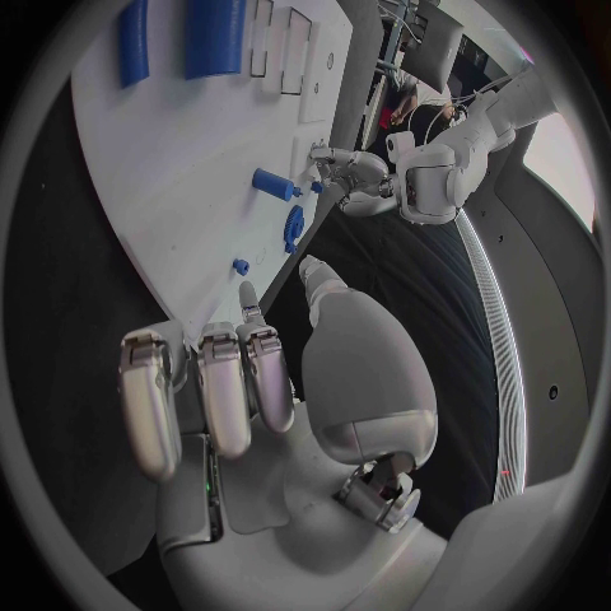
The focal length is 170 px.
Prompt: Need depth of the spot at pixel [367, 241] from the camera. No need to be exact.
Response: 108 cm

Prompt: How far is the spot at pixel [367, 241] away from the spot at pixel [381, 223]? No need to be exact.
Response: 35 cm

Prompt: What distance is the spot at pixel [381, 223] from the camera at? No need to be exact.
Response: 127 cm

